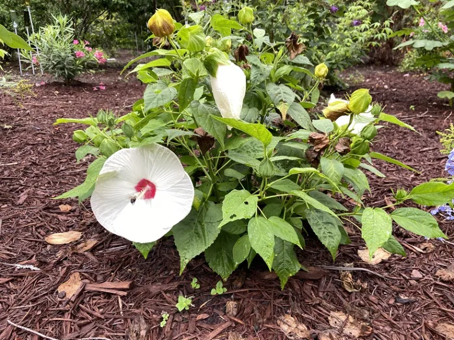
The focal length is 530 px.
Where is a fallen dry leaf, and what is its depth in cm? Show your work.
Location: (349, 324)
Opposite edges: (328, 316), (370, 333)
Span in the image = sqrt((370 - 328)^2 + (333 - 316)^2) = 45 px
True span ≈ 9.1 cm
Depth = focal length * true span / span in the image = 530 * 9.1 / 45 = 107.2 cm
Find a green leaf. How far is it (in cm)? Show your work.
Location: (197, 232)
Opposite edges: (180, 274), (216, 204)
Span in the image = sqrt((216 - 180)^2 + (274 - 204)^2) = 79 px
True span ≈ 15.5 cm
Depth = focal length * true span / span in the image = 530 * 15.5 / 79 = 104.0 cm
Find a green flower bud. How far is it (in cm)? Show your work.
Location: (161, 23)
Opposite edges: (158, 9), (164, 36)
Span in the image = sqrt((164 - 158)^2 + (36 - 9)^2) = 28 px
True span ≈ 4.8 cm
Depth = focal length * true span / span in the image = 530 * 4.8 / 28 = 90.9 cm
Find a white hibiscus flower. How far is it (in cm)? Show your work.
Location: (142, 193)
Opposite edges: (96, 218), (184, 170)
Span in the image = sqrt((184 - 96)^2 + (218 - 170)^2) = 100 px
True span ≈ 18.9 cm
Depth = focal length * true span / span in the image = 530 * 18.9 / 100 = 100.2 cm
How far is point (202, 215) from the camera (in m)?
1.055
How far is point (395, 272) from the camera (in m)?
1.198
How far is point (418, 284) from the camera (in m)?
1.163
